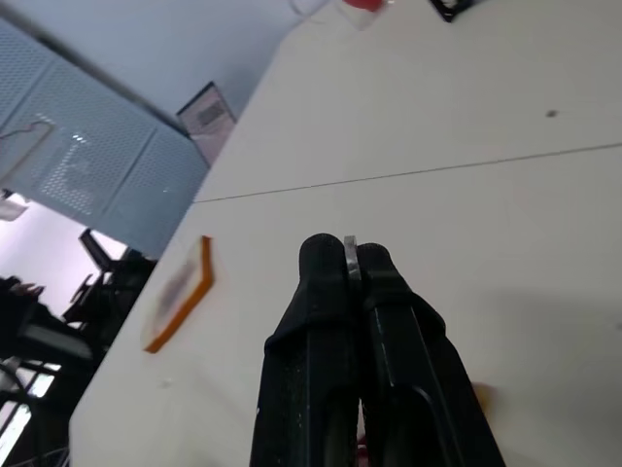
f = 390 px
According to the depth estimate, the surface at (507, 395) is 142 millimetres from the camera.
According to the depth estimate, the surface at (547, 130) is 187 millimetres from the camera.
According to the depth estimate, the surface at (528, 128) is 197 millimetres from the camera.
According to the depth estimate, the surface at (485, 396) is 148 millimetres from the camera.
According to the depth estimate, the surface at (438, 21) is 324 millimetres from the camera.
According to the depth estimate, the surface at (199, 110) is 1029 millimetres from the camera.
